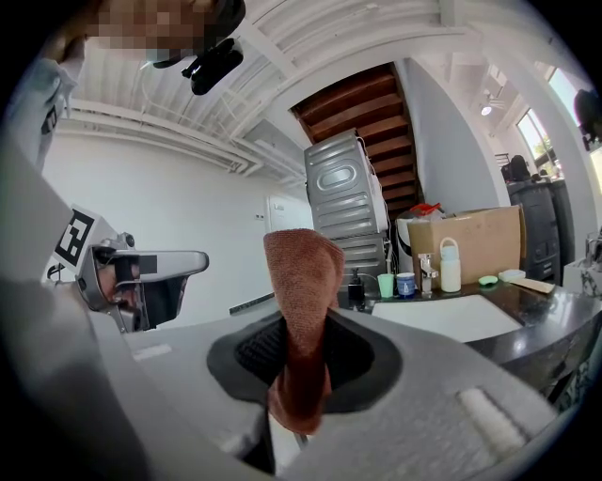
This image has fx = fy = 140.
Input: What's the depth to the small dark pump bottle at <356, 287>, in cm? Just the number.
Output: 61.2
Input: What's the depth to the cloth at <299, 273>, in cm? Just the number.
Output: 9.2
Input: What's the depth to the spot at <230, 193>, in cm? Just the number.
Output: 211.8
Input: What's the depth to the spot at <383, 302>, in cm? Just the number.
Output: 52.0
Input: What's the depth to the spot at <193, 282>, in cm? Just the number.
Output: 148.6
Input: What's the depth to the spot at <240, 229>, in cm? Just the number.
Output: 218.9
